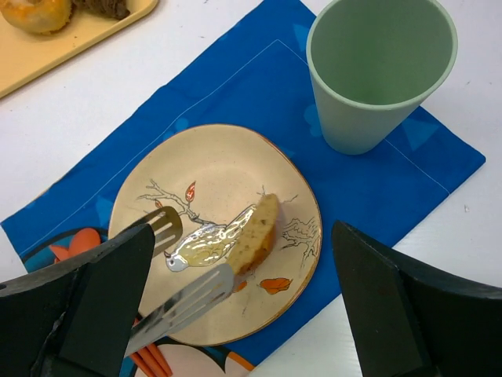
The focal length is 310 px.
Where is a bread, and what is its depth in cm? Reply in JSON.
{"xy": [253, 247], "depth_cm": 26.4}
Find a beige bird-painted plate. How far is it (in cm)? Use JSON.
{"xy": [212, 170], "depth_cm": 31.2}
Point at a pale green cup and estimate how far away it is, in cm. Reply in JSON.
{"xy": [380, 54], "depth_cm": 24.5}
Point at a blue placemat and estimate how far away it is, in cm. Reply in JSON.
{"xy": [249, 82], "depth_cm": 33.4}
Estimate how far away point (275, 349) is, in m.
0.273
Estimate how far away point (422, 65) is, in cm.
21.4
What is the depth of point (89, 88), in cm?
37.6
